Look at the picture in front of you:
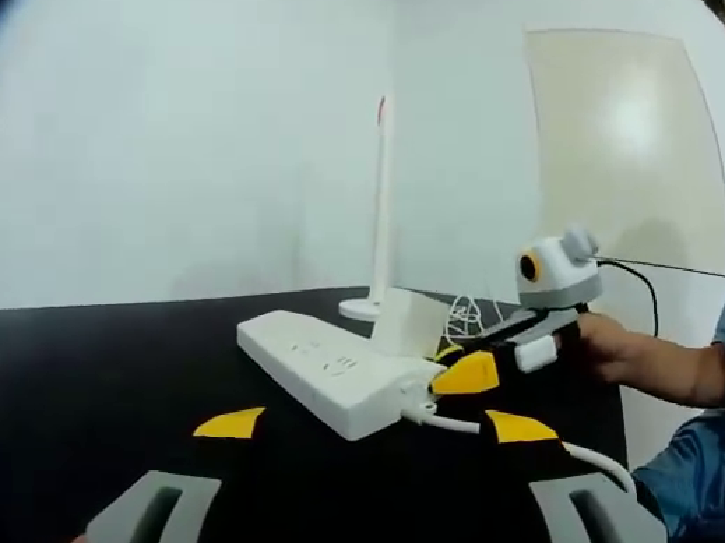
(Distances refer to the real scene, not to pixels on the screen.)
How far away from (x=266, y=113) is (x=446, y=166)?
0.56 metres

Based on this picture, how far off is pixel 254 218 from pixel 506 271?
0.67 metres

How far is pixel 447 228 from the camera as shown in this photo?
2.908 feet

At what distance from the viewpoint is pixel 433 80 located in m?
0.87

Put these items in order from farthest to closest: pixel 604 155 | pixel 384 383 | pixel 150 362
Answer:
pixel 604 155
pixel 150 362
pixel 384 383

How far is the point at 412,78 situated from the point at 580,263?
1.02m

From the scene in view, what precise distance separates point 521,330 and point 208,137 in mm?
654

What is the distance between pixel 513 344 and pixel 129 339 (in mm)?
388

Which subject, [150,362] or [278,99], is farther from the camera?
[278,99]

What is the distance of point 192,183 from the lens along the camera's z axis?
1.713 ft

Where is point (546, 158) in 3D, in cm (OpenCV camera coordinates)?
(48.8, -30.8, 64.0)

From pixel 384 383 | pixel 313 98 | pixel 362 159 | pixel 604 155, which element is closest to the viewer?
pixel 384 383

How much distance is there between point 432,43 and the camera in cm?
85.2

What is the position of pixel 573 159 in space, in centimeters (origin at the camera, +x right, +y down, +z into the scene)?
(54.2, -29.7, 58.6)

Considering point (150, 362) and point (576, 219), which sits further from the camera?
point (576, 219)

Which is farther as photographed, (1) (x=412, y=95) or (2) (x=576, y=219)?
(1) (x=412, y=95)

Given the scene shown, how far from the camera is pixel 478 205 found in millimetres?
805

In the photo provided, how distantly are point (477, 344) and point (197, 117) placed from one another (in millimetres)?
653

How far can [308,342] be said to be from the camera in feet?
0.80

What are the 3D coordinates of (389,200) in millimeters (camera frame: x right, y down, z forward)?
(49, -135, 548)

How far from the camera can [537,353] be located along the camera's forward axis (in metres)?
0.18

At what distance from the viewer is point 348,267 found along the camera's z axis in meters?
0.89

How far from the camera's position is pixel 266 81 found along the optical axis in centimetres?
60.2
